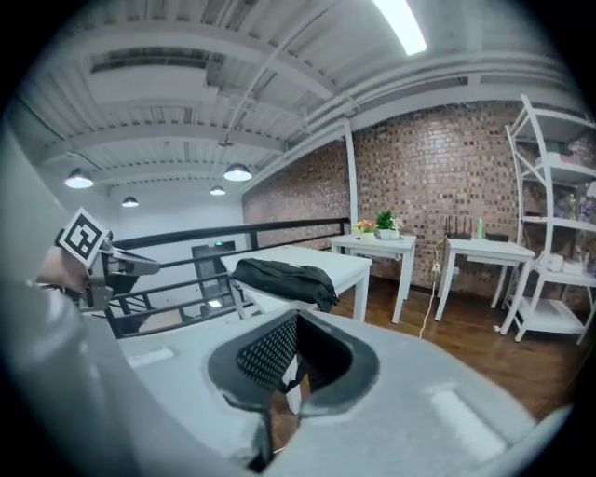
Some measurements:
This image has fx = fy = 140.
Estimate depth: the bag seen at (280, 279). Round it. -> About 0.4 m.
Estimate depth: the spot at pixel (262, 126). Round it. -> About 2.4 m.
Estimate depth: the spot at pixel (273, 156). Round it. -> About 3.8 m.
Estimate depth: the spot at pixel (345, 195). Round it. -> About 2.2 m.
